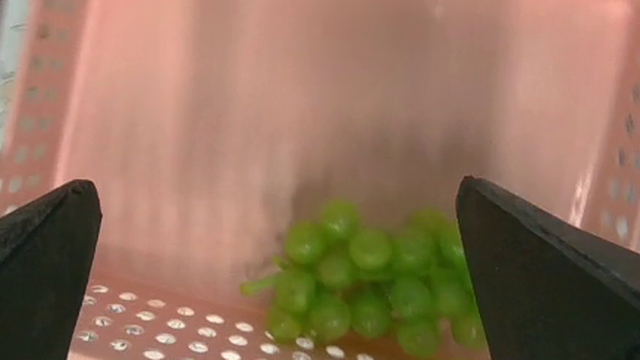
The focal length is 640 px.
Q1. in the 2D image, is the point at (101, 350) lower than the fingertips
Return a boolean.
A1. true

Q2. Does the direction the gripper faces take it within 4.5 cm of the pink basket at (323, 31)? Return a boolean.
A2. false

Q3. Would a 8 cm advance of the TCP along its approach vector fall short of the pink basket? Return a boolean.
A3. true

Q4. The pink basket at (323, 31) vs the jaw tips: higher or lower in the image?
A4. higher

